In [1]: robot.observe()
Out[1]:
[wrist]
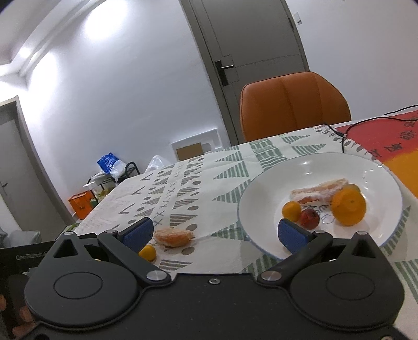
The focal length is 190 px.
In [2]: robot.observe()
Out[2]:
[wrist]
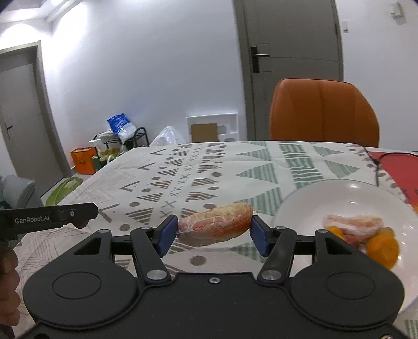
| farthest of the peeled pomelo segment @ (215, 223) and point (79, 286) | the peeled pomelo segment @ (215, 223) |
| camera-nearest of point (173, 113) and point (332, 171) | point (332, 171) |
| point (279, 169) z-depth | 14.0 inches |
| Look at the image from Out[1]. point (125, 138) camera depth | 71.9 inches |
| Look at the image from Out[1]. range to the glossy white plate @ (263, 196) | 10.4 inches |
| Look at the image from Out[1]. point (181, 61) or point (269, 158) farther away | point (181, 61) |
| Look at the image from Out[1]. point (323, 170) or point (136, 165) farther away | point (136, 165) |
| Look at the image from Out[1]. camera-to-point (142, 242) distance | 4.4 inches |
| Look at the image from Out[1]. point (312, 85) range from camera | 27.1 inches |
